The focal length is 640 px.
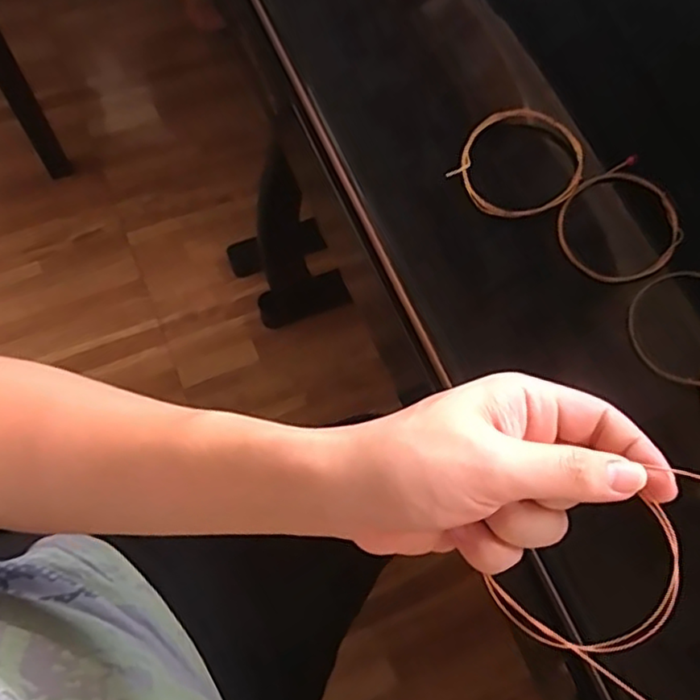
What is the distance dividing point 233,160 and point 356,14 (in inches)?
29.93

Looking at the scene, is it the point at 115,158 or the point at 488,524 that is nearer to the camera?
the point at 488,524

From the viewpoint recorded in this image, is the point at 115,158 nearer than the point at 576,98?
No

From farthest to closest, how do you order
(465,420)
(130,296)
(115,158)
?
(115,158) → (130,296) → (465,420)

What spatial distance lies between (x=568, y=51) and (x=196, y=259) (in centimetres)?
89.4

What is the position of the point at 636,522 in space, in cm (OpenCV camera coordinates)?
(34.6, 20.8, 74.0)

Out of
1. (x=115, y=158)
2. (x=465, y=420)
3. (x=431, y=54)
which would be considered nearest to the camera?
(x=465, y=420)

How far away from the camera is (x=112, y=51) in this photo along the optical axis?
4.971 feet

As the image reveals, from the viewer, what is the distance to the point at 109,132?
4.589 feet

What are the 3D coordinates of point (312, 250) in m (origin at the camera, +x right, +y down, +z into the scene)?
(-0.070, -0.189, 1.264)

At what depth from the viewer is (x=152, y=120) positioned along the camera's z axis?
1.432 m

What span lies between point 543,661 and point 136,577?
756 millimetres

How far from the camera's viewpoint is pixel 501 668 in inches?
37.96

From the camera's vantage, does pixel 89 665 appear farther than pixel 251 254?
No

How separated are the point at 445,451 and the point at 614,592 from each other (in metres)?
0.628

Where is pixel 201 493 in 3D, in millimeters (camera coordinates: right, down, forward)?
(-64, 63, 278)

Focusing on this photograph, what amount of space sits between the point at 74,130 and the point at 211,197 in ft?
1.077

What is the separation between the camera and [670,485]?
0.738 ft

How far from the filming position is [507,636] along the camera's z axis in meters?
0.980

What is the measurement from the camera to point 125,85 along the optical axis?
4.928ft

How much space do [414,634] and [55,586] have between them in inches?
27.99

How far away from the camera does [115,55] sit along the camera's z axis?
4.952 feet

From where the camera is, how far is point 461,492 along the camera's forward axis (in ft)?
0.722
